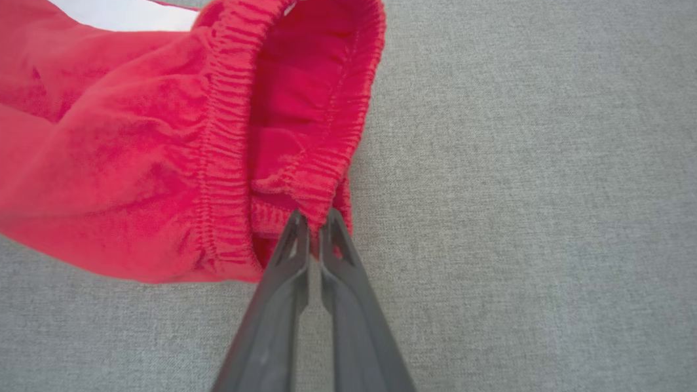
[INFO] camera range to the spot at pixel (383, 128): 166 millimetres
[INFO] 3D distance between the spot at pixel (383, 128) and the spot at pixel (620, 305): 129 millimetres
[INFO] the spot at pixel (477, 217) camera depth: 151 millimetres
[INFO] the spot at pixel (669, 243)-the spot at pixel (570, 48) closer to camera: the spot at pixel (669, 243)
[INFO] est. distance the spot at pixel (654, 377) to the spot at pixel (477, 217): 92 millimetres
[INFO] the spot at pixel (654, 377) depth (from camera): 132 millimetres
